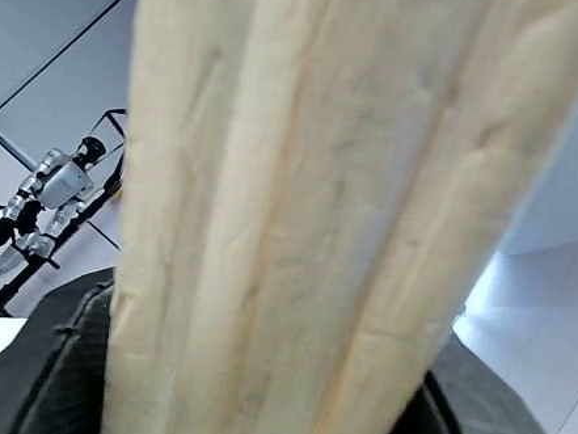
3D distance between the spot at pixel (384, 215) and the leg at (328, 159): 1.0 centimetres
measured depth of the spot at pixel (459, 278): 5.5 centimetres
the leg at (328, 159) depth (from camera): 4.9 centimetres
the spot at pixel (384, 215) depth (from camera): 5.2 centimetres
the spot at pixel (290, 96) depth value: 5.0 centimetres
the spot at pixel (262, 417) distance from lens: 5.9 centimetres
camera-to-spot at pixel (215, 363) distance: 5.6 centimetres
